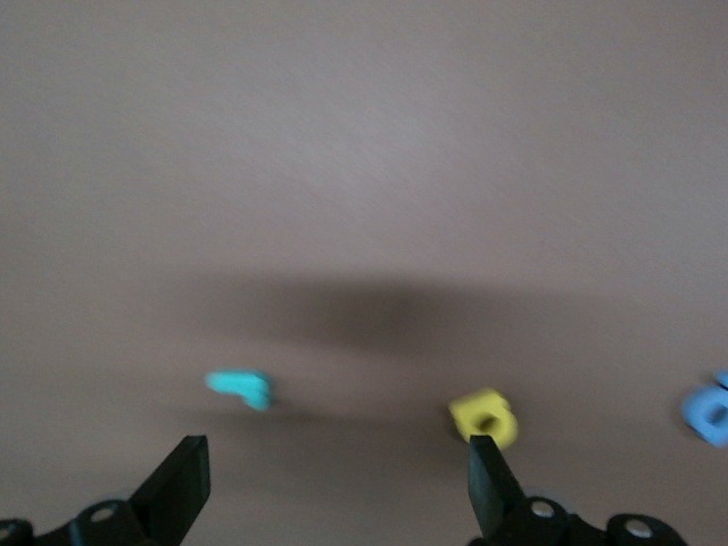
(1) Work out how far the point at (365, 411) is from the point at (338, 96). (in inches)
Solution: They're about 5.8 in apart.
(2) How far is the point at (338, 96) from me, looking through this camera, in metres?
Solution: It's roughly 0.197 m from the lens.
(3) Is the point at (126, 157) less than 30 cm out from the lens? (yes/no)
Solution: yes
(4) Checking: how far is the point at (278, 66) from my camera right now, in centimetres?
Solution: I'd say 19.5 cm.
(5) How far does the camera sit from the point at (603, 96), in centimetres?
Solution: Close to 19.7 cm.
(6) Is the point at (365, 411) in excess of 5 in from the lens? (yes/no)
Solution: yes
